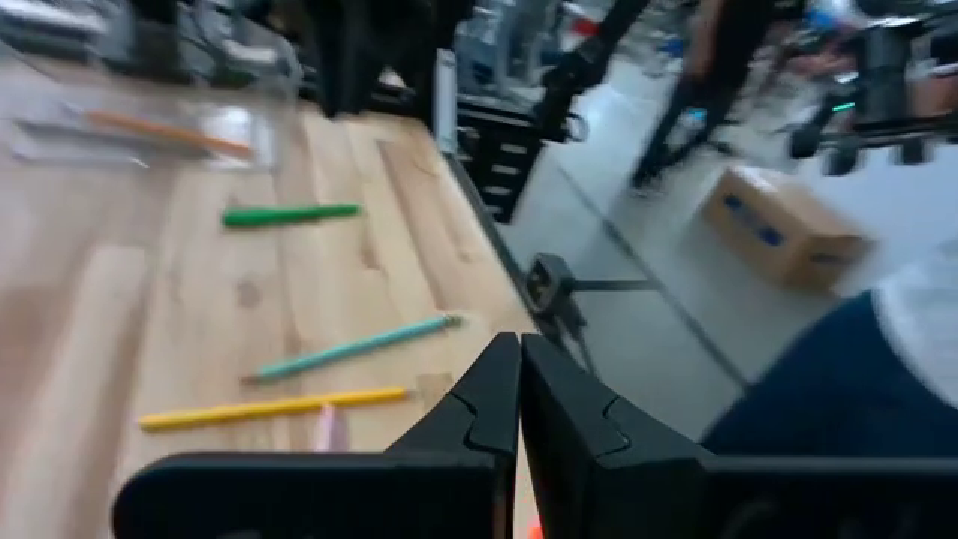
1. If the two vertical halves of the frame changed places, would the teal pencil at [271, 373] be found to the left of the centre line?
no
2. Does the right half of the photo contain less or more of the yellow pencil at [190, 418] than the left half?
less
